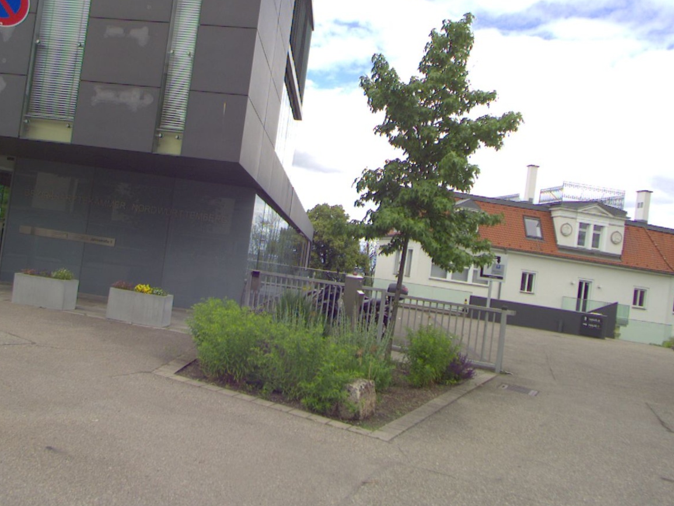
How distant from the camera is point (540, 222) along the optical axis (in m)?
38.2

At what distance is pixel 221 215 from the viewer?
41.5 feet

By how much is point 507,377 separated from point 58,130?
887 cm

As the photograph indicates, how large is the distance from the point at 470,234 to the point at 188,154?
464 centimetres

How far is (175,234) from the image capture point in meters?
12.6

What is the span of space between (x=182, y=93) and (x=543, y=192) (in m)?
34.8

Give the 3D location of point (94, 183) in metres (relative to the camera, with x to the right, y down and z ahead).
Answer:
(-5.50, -1.52, 12.60)

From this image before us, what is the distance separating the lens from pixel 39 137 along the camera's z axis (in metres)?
9.70

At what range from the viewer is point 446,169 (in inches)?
326

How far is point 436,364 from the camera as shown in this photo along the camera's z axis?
7.82 metres

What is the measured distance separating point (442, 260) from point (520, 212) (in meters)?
31.6

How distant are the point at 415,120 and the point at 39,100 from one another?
6.50m

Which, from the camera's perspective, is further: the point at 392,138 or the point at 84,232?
the point at 84,232

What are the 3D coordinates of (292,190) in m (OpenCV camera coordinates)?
(-1.60, -2.09, 19.97)

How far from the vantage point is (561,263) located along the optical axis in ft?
124

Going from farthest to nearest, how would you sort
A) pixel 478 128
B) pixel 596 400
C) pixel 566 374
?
pixel 566 374, pixel 596 400, pixel 478 128

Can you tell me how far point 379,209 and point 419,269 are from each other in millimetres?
26972

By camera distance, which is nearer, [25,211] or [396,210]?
[396,210]

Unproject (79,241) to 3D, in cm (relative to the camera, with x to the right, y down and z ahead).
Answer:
(-584, -25, 1258)

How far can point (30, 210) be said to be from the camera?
12.5 meters

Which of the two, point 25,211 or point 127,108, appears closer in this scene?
point 127,108

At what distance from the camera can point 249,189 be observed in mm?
12657

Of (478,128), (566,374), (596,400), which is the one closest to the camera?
(478,128)
